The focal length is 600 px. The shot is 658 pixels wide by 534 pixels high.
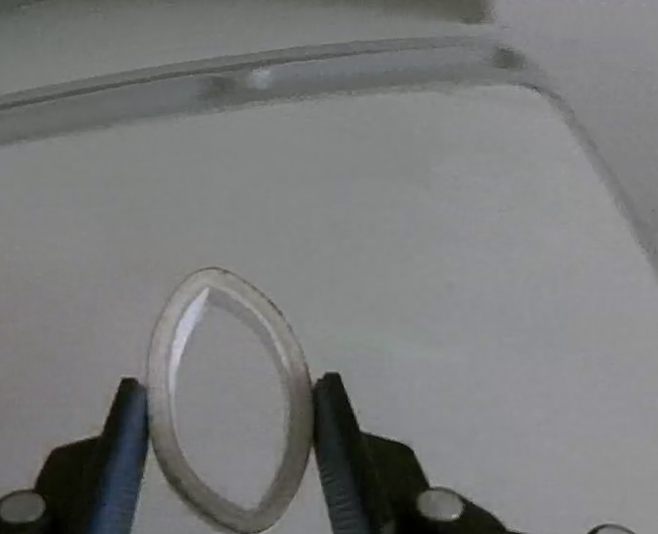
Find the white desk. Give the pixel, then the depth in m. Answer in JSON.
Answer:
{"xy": [422, 248], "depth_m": 0.230}

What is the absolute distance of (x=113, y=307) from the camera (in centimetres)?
21.6

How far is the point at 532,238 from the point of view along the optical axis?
0.760ft

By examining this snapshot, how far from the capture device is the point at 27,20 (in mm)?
397

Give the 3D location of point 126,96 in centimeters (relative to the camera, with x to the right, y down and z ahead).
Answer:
(-11.2, -9.7, 31.0)

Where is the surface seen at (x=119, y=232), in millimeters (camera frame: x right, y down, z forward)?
(-89, -15, 242)

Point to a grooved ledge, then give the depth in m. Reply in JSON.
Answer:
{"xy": [132, 94], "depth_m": 0.311}

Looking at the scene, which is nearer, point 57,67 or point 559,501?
point 559,501

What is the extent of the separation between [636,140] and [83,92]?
0.555 meters

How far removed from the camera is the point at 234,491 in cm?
17.0

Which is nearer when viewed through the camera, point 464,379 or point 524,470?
point 524,470

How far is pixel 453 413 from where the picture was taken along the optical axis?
18.6 centimetres

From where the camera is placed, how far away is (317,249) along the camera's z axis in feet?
0.762

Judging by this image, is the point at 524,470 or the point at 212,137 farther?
the point at 212,137

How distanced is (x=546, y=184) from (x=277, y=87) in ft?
0.486

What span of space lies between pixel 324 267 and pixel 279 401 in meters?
0.057

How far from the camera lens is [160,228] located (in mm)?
242

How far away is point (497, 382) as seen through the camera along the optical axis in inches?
7.56

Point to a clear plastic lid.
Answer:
[231, 398]

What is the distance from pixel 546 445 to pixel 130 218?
0.188 meters
